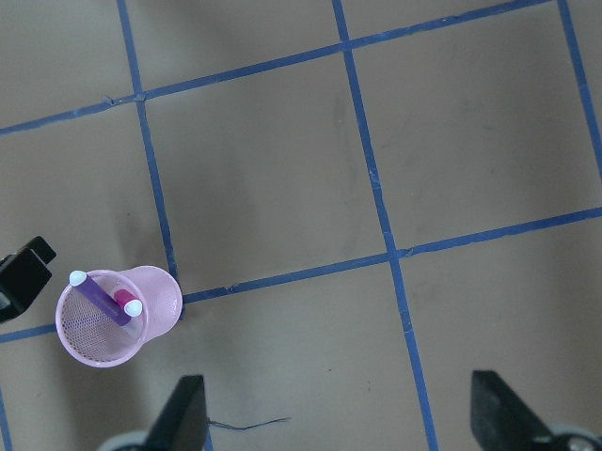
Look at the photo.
Report the depth value at the spot at x=543, y=280.
Approximately 47.1 cm.
How far does the spot at x=44, y=144 lie from the point of view of this shot?
Approximately 51.4 cm.
Next: the spot at x=158, y=318 or the spot at x=233, y=93, which is closer to the camera?
The spot at x=158, y=318.
